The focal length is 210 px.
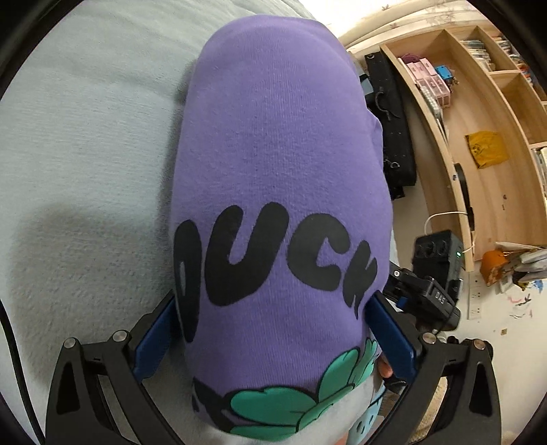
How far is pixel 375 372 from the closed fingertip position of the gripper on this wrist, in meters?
0.281

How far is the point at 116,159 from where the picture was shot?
81mm

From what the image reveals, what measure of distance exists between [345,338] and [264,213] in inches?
2.35

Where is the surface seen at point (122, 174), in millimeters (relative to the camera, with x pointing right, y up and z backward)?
(-75, 29, -84)

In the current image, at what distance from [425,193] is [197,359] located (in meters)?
1.125

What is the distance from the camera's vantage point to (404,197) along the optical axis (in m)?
0.941

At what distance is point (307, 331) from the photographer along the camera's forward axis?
68mm

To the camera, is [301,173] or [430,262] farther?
[430,262]

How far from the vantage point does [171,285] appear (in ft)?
0.318

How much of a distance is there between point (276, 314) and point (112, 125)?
0.124 m

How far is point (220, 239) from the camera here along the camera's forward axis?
0.235ft

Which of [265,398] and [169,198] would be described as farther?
[169,198]

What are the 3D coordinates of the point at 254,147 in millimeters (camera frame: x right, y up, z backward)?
(-7, 32, -76)

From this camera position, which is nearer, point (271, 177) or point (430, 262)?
point (271, 177)

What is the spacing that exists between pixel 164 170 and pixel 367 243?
10.9cm

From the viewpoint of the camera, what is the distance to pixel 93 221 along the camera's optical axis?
7.0cm

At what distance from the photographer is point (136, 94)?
0.295ft

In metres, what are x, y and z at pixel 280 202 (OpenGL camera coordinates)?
(0.003, 0.010, -0.072)

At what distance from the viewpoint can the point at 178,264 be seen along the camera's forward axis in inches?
3.14

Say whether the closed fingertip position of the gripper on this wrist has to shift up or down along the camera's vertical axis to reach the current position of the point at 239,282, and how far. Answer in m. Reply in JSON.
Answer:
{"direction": "up", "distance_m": 0.018}

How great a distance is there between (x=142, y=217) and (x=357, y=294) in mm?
106

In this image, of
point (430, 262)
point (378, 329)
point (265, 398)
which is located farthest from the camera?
point (430, 262)

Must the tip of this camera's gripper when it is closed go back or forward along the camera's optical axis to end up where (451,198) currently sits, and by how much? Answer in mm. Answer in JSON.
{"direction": "forward", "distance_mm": 499}

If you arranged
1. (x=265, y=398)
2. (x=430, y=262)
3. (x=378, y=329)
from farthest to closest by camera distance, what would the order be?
(x=430, y=262) > (x=378, y=329) > (x=265, y=398)

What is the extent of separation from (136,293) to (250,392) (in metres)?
0.066

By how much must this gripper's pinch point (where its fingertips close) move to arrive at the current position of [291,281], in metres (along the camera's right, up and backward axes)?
(0.007, 0.019, 0.062)

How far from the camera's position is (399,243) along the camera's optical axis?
97.6 centimetres
